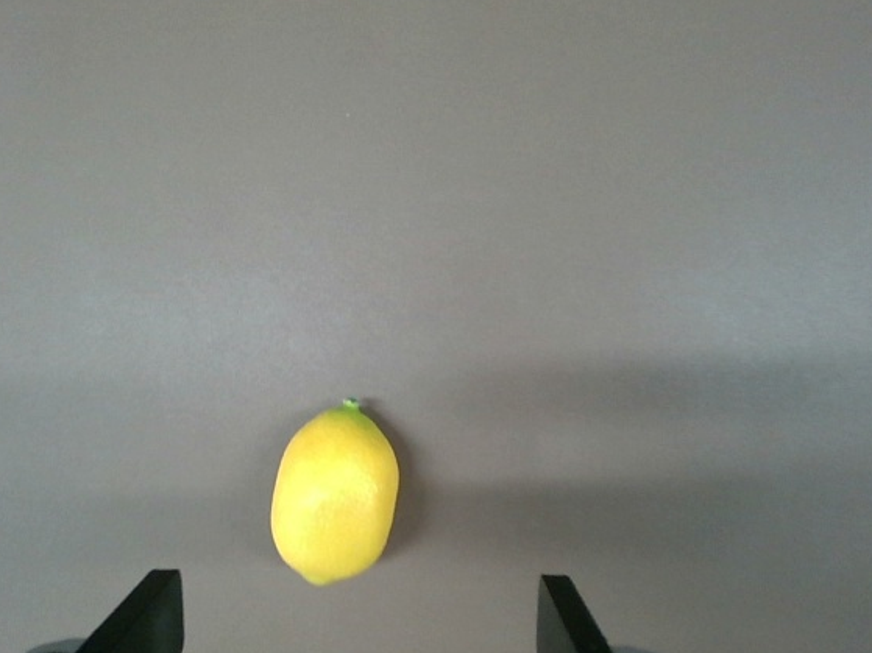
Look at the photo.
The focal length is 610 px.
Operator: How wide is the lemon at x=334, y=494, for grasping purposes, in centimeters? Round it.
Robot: 6cm wide.
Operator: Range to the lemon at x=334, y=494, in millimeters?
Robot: Maybe 286mm.
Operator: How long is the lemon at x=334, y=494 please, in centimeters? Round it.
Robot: About 10cm, I think.
